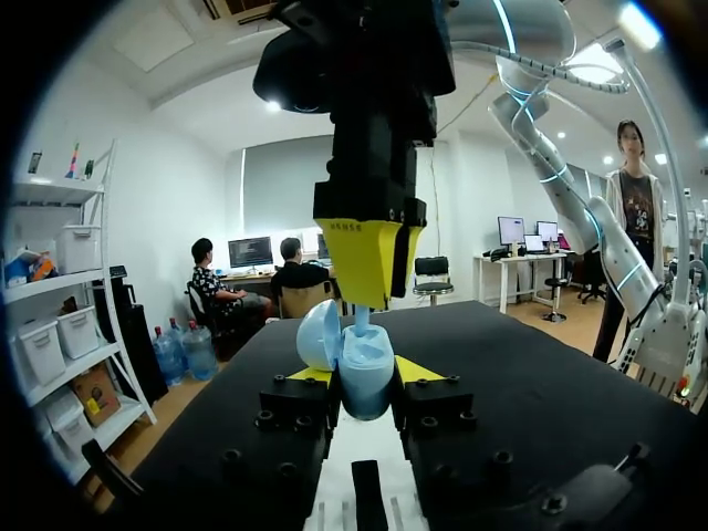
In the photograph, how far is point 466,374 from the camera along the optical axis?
316 mm

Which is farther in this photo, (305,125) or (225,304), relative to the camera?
(305,125)

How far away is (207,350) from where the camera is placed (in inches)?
56.91

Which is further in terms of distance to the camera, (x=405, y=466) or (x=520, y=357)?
(x=520, y=357)

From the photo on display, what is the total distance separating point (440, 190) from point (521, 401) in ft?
9.82

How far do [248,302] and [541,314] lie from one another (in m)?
3.16

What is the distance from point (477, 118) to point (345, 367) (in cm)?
313.3

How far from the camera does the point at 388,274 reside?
0.280ft

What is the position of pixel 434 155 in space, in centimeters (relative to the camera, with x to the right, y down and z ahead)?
(93.2, -155.3, 279.1)

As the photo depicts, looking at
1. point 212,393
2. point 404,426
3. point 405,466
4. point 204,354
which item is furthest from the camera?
point 204,354

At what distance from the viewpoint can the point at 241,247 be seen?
102.98 inches

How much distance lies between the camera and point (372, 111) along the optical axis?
0.07 meters

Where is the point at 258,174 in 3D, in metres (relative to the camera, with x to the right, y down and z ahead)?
(-1.435, -1.285, 2.703)

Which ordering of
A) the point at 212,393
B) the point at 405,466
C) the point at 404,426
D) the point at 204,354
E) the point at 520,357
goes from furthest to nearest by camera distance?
the point at 204,354
the point at 520,357
the point at 212,393
the point at 405,466
the point at 404,426

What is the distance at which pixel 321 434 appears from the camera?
64 mm

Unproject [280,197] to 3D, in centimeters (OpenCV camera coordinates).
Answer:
(-108.8, -93.0, 274.8)

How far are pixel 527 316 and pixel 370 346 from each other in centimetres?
283.8

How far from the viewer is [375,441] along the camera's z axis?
0.649ft

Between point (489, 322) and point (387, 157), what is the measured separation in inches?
22.09

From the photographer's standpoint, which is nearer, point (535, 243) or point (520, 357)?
point (520, 357)

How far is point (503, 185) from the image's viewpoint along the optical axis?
2.68 meters

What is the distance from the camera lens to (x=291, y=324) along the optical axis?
2.089 feet

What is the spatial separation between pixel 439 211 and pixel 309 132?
6.555 feet
